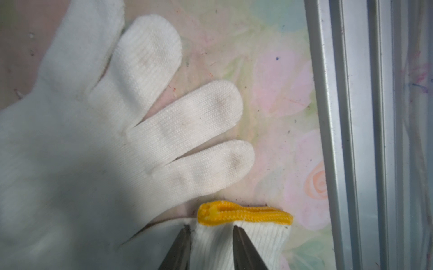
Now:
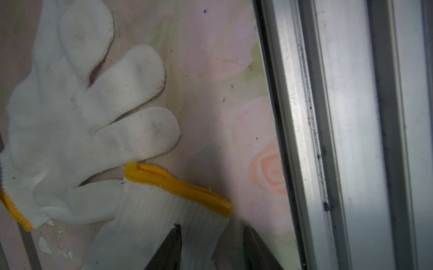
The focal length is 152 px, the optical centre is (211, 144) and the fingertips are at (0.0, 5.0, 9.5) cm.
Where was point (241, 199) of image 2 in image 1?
[298, 208]
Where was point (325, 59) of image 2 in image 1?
[351, 106]
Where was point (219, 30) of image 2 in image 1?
[288, 76]
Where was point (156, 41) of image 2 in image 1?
[230, 76]
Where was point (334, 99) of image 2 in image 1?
[354, 131]
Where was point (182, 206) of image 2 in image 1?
[262, 229]
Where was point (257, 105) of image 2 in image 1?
[312, 135]
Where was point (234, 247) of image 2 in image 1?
[292, 248]
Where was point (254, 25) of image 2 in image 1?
[312, 76]
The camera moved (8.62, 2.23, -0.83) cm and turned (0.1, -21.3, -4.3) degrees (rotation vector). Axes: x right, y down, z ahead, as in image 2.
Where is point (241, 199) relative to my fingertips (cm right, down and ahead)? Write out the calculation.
Same point in image 1: (298, 208)
Lens distortion: small
Without the rotation = (298, 208) rotated by (-0.1, 21.3, 4.3) degrees = (391, 243)
Shift in x = 391 − 241 = 150 px
Pixels from centre = 391 − 211 = 180 px
Depth = (focal length × move right − pixels from centre × move ahead) / shift = (152 × 8.62 − 180 × (-0.83)) / 150 = (1310.24 − (-149.4)) / 150 = 1459.64 / 150 = 9.7 cm
Right of the camera ≈ 1.9 cm
Down from the camera ≈ 3.3 cm
Offset = (right, down, depth) − fingertips = (1.9, 3.3, 9.7) − (0.0, 5.0, 9.5) = (1.9, -1.7, 0.2) cm
Is that point where the fingertips would close? maybe
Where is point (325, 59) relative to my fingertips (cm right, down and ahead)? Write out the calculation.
Same point in image 1: (351, 106)
Lens distortion: small
Without the rotation = (351, 106) rotated by (-0.1, 21.3, 4.3) degrees = (527, 101)
Shift in x = 527 − 325 = 202 px
Pixels from centre = 527 − 211 = 316 px
Depth = (focal length × move right − pixels from centre × move ahead) / shift = (152 × 8.62 − 316 × (-0.83)) / 202 = (1310.24 − (-262.28)) / 202 = 1572.52 / 202 = 7.8 cm
Right of the camera ≈ 5.9 cm
Down from the camera ≈ -4.1 cm
Offset = (right, down, depth) − fingertips = (5.9, -4.1, 7.8) − (0.0, 5.0, 9.5) = (5.9, -9.1, -1.7) cm
Is that point where the fingertips would close? no
